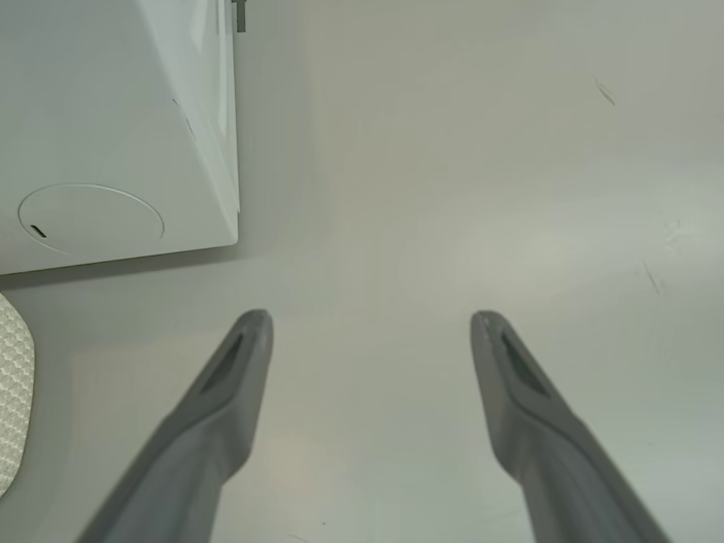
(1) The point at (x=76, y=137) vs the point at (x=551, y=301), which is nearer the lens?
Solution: the point at (x=76, y=137)
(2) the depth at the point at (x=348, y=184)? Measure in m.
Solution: approx. 0.579m
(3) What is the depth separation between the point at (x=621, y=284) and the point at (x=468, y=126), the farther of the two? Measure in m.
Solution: approx. 0.125m
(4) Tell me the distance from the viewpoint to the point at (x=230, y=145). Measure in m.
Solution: approx. 0.534m
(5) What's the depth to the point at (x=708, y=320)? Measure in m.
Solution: approx. 0.484m
